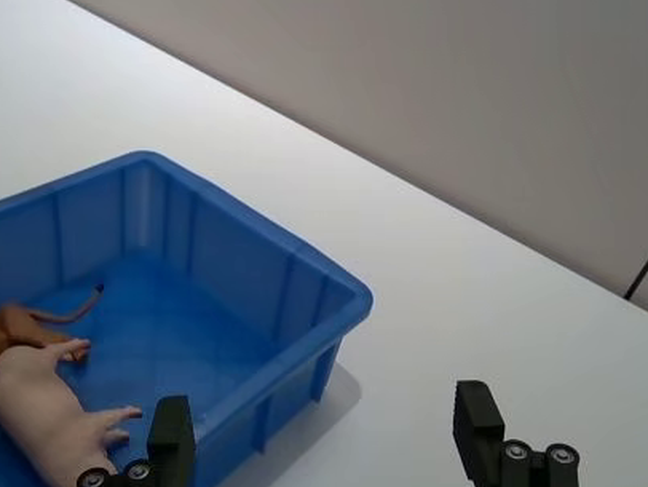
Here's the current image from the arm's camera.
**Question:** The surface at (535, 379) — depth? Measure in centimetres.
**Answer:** 39.7 centimetres.

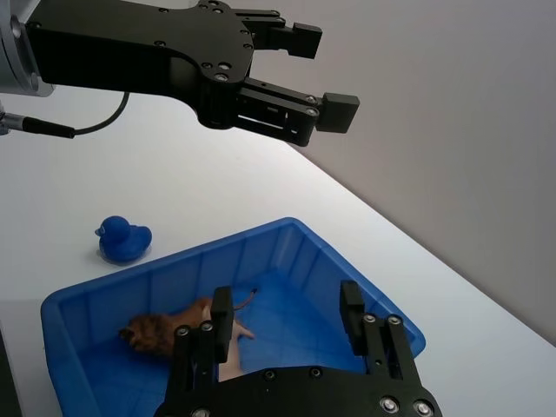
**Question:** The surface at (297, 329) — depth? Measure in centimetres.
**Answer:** 33.7 centimetres.

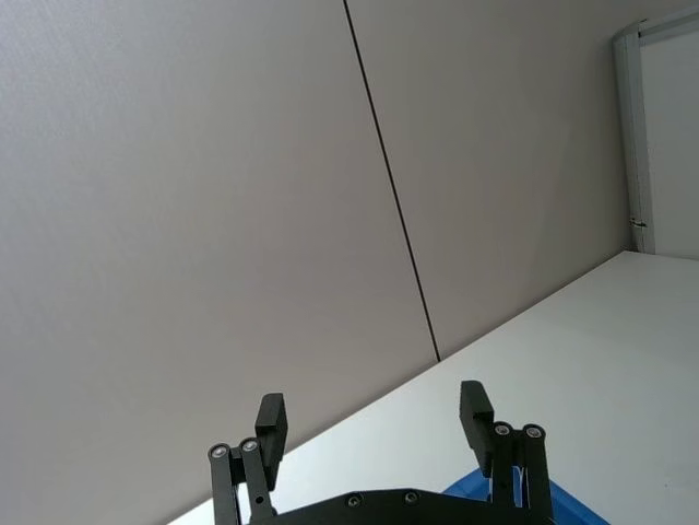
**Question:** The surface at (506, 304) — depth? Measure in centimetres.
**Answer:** 65.2 centimetres.

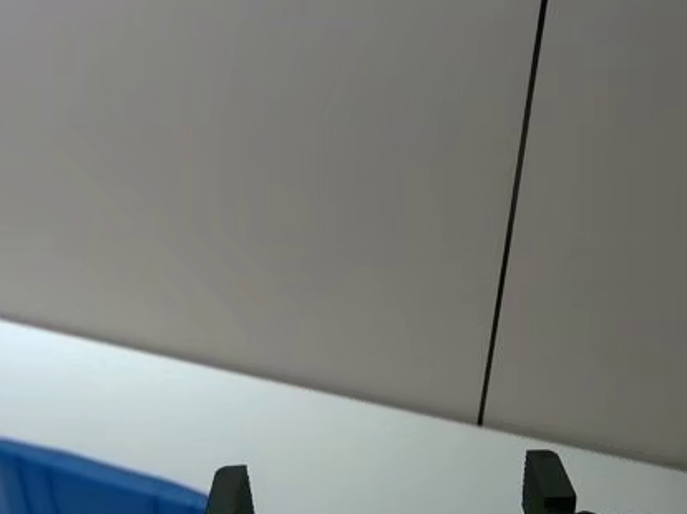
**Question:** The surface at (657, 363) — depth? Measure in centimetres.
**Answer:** 48.6 centimetres.

